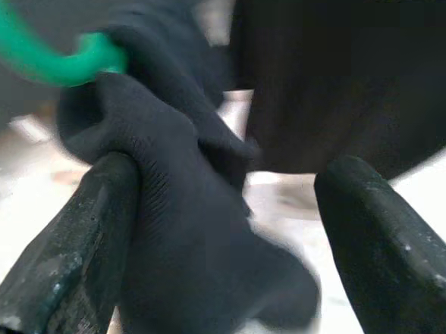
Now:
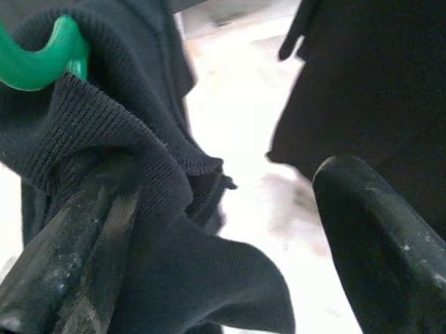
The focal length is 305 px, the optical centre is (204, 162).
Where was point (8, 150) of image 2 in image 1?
on the gripper
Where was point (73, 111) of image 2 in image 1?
moved
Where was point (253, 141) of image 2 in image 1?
hidden
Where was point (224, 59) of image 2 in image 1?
hidden
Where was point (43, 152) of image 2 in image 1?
moved
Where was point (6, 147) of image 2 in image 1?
on the gripper
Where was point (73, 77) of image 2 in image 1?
on the gripper
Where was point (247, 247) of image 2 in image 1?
on the gripper
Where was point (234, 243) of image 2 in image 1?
on the gripper
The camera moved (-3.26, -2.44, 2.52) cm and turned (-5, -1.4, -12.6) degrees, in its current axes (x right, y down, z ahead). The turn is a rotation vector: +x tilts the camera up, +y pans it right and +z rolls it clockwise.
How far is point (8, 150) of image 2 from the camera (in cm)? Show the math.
In image 1: it moves with the camera, so can't triangulate
Estimated depth ≈ 8.1 cm
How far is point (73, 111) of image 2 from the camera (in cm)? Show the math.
In image 1: it moved, so can't triangulate
Estimated depth ≈ 7.8 cm
